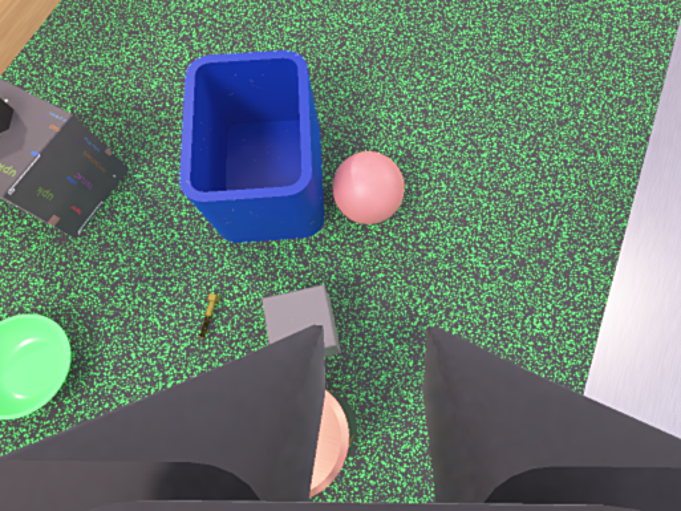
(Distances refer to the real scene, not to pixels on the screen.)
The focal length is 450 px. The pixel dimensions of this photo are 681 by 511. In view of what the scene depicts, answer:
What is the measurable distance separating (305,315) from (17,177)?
9.57 inches

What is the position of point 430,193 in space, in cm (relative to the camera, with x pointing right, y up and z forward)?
(9.0, 6.0, 43.7)

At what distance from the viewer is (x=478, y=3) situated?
0.510m

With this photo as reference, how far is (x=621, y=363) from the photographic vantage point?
983mm

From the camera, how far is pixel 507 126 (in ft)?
1.492

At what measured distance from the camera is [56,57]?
0.524 metres

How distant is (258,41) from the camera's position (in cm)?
51.3

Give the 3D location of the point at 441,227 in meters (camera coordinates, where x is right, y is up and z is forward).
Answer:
(0.098, 0.026, 0.425)

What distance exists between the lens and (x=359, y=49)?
50.0 centimetres

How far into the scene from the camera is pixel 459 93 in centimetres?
47.2

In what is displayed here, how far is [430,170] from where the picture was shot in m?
0.445

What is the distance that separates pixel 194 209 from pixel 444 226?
0.240m

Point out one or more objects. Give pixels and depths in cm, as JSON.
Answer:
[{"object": "cube", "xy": [302, 315], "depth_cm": 35.7}, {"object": "ball", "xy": [368, 187], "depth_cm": 37.7}, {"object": "bowl", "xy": [16, 366], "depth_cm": 41.0}, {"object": "bolt", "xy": [209, 313], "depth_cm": 40.8}, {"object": "bin", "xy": [252, 146], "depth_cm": 46.6}, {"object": "box", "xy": [32, 159], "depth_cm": 37.6}]
